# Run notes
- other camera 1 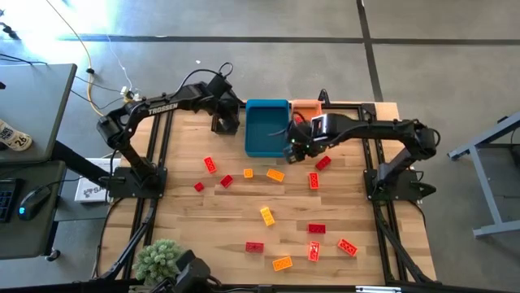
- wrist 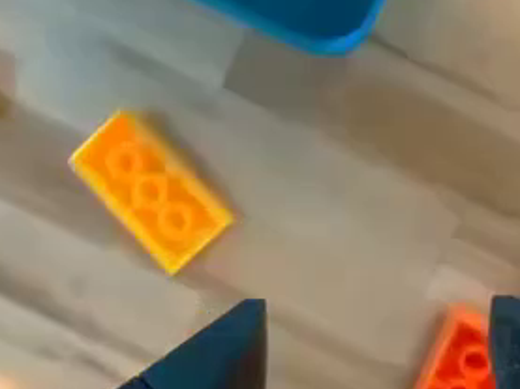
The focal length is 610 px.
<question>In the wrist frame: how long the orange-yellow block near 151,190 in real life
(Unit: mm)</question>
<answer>around 66 millimetres</answer>
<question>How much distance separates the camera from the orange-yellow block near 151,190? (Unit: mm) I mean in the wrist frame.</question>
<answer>around 254 millimetres</answer>
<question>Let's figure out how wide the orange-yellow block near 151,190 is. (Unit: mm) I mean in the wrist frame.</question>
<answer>around 39 millimetres</answer>
